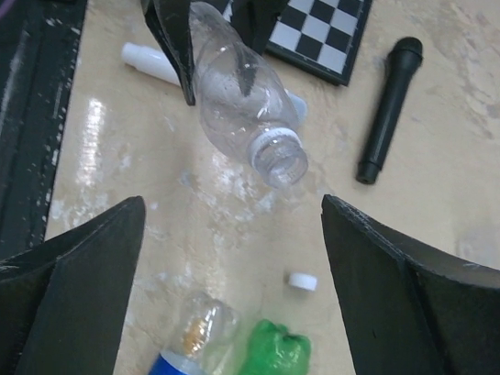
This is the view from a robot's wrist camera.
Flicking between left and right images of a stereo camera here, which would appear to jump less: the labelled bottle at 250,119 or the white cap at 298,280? The white cap.
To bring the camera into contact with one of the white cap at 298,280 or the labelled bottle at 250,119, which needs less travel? The labelled bottle.
